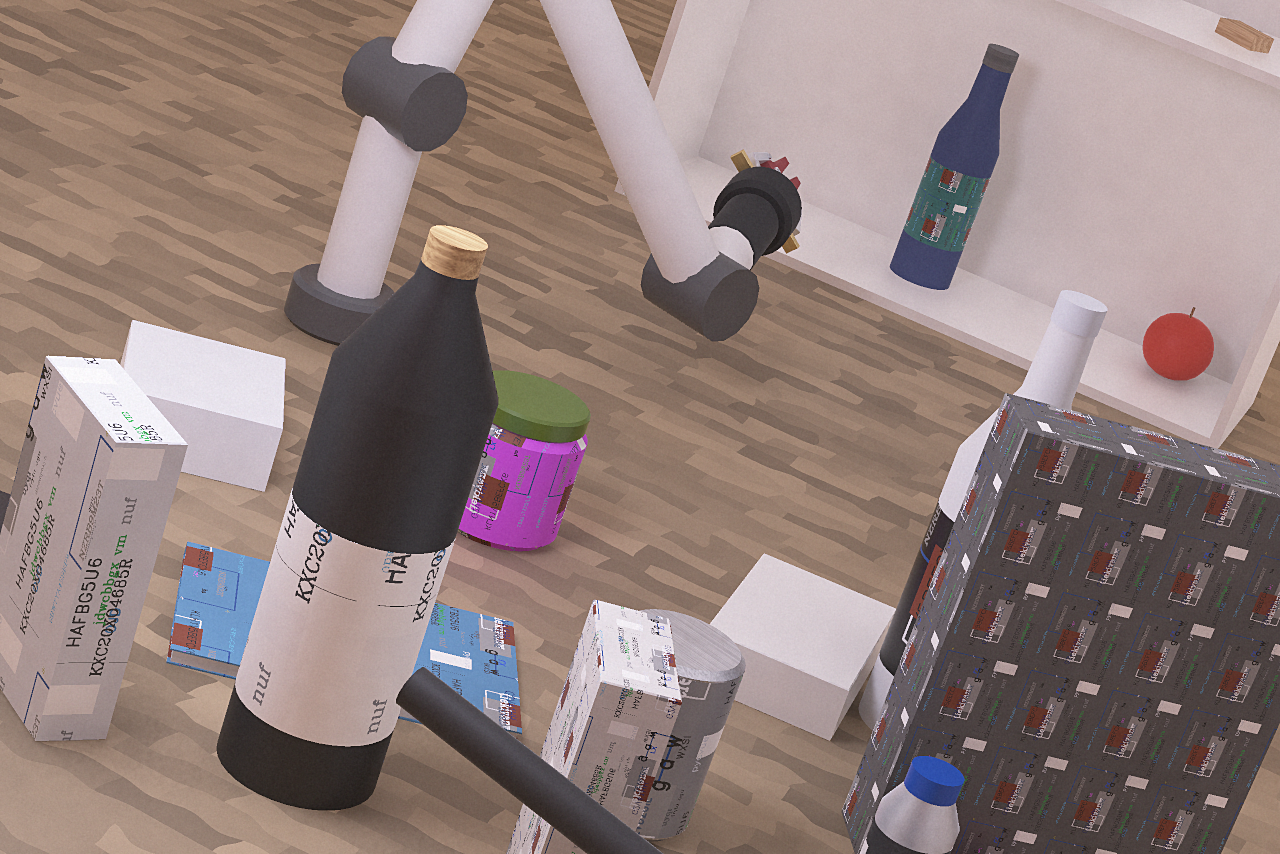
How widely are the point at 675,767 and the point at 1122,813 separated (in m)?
0.272

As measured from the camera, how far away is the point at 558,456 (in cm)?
183.6

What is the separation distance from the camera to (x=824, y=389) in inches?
92.43

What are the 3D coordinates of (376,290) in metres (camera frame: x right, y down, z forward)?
(-0.196, -0.101, 2.108)

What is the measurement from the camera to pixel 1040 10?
2.680m

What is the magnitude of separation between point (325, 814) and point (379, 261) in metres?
0.690

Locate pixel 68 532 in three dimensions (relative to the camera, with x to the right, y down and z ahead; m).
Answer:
(-0.290, 0.053, 1.440)

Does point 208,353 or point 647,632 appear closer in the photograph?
point 647,632

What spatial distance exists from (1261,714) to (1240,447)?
977 millimetres

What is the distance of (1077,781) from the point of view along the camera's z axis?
63.57 inches

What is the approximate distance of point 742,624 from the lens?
5.828 ft

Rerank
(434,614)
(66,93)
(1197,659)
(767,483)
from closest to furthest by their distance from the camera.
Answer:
(1197,659) < (434,614) < (767,483) < (66,93)

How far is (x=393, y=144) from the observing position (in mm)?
2054

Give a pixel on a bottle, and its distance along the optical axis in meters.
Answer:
[918, 812], 1.530 meters

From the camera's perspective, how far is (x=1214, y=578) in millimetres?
1571

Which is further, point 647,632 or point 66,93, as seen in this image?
point 66,93

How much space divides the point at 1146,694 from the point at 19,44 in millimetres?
1336

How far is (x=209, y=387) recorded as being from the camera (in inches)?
72.03
